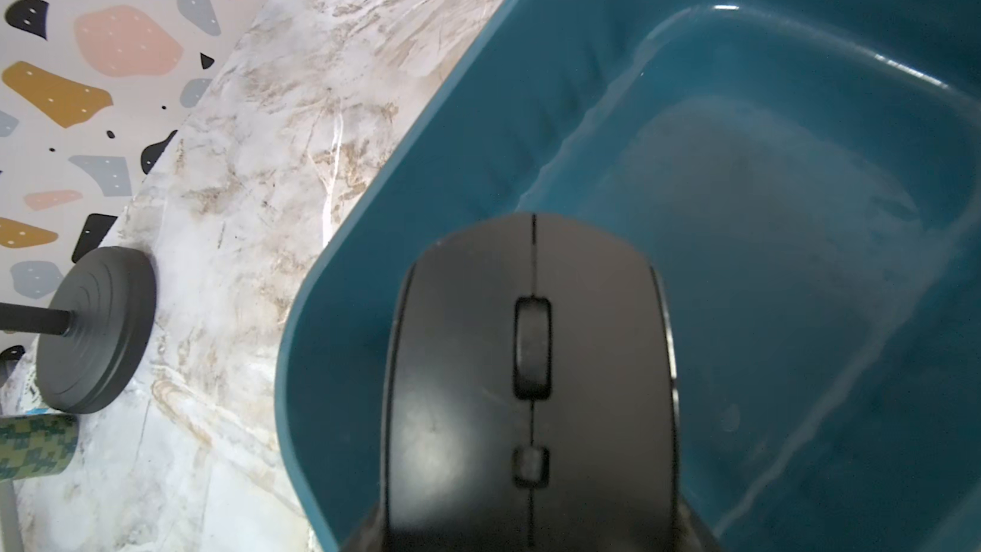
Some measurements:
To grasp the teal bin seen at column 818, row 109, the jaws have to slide right.
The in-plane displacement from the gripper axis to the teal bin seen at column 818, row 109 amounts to 0.106 meters right and 0.075 meters up.
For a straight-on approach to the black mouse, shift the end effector 0.001 meters left and 0.036 meters up.
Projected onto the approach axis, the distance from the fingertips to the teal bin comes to 0.098 meters.
